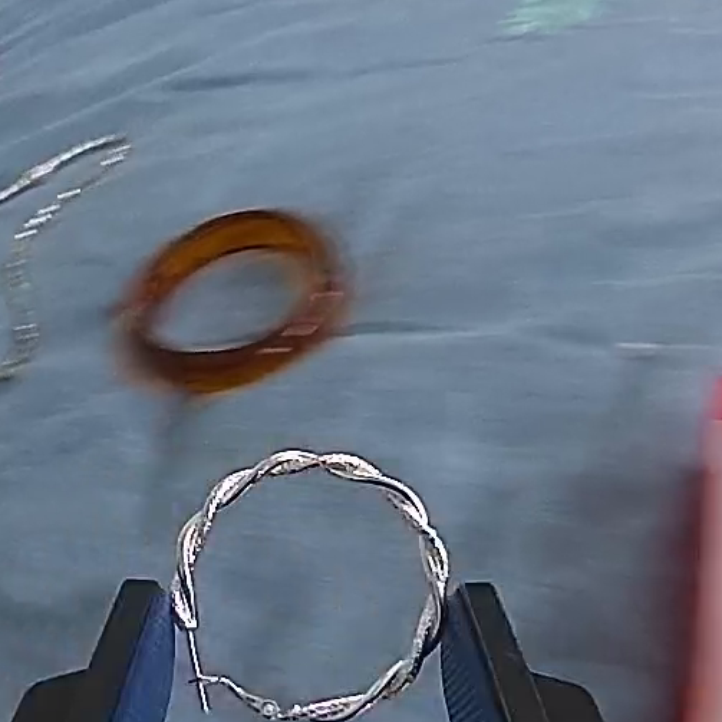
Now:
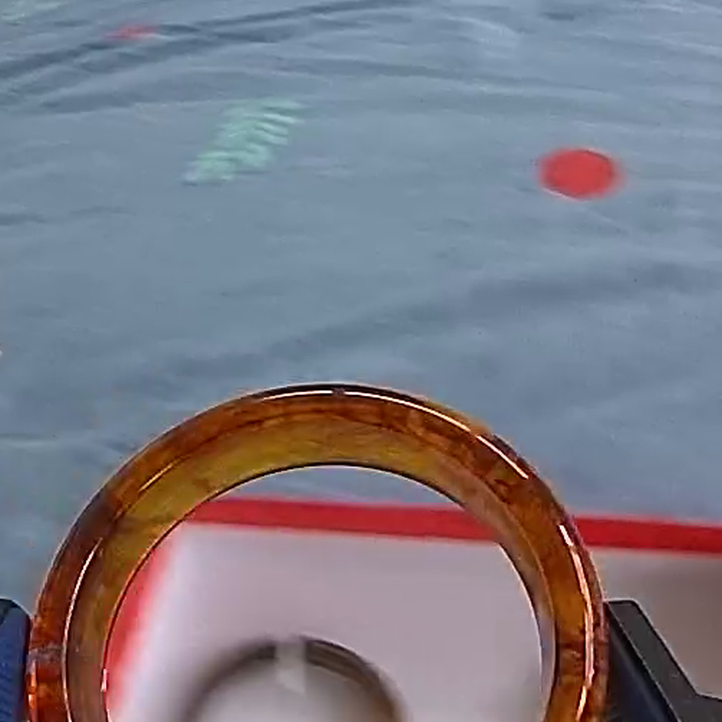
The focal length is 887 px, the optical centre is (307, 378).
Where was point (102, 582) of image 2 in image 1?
moved
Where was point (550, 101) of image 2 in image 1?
out of view
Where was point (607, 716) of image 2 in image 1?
on the gripper
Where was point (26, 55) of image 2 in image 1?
out of view
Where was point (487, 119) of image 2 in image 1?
out of view
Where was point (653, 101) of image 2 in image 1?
out of view
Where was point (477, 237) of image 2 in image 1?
out of view
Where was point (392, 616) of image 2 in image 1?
out of view
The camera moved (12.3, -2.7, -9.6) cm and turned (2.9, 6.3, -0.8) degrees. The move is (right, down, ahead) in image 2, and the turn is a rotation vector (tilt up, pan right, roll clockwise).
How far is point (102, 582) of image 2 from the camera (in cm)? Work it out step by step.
Same point in image 1: it moved, so can't triangulate
Depth by eye ≈ 11.6 cm
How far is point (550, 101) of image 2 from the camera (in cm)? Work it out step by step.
Same point in image 1: out of view, so can't triangulate
Depth by eye ≈ 52.3 cm
